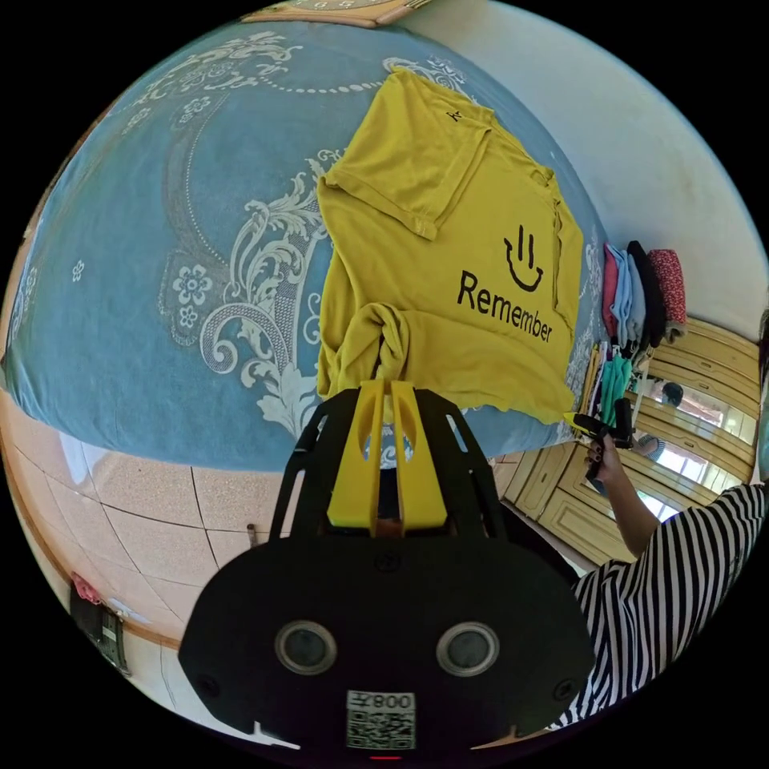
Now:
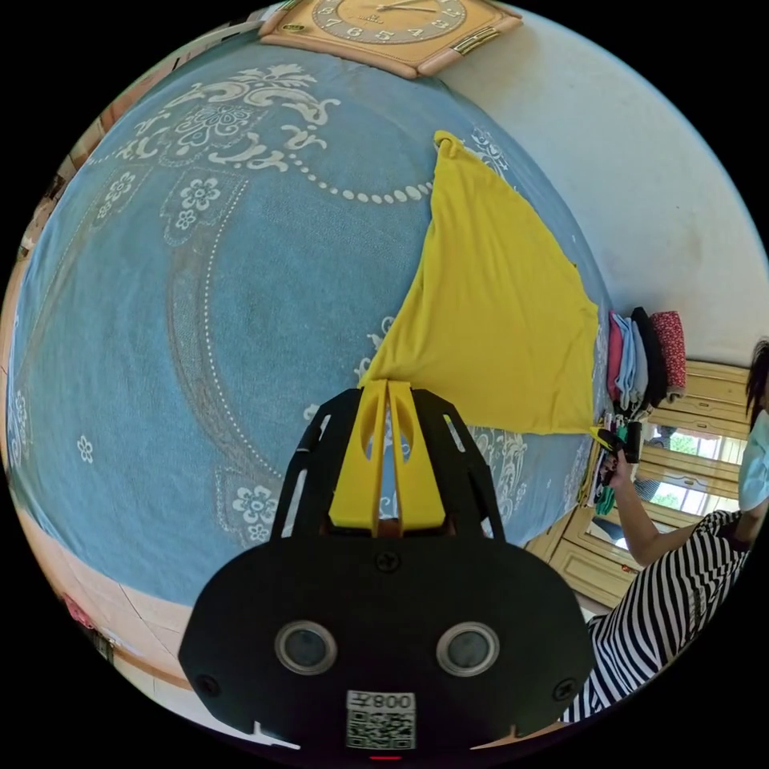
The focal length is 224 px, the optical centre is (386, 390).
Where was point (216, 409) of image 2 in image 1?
[182, 207]
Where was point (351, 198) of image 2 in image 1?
[302, 92]
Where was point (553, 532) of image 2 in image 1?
[548, 479]
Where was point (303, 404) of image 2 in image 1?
[244, 200]
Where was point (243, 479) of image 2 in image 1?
[187, 259]
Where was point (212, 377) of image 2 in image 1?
[185, 188]
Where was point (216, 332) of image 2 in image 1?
[195, 164]
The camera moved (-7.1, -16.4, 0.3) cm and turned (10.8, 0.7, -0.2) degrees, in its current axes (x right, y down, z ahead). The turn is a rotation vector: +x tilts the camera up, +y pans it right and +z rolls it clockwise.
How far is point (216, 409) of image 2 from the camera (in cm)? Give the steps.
Same point in image 1: (182, 207)
Lens distortion: too large to triangulate
Estimated depth ≈ 13.6 cm
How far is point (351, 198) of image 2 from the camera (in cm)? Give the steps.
Same point in image 1: (302, 92)
Lens distortion: too large to triangulate
Estimated depth ≈ 16.1 cm
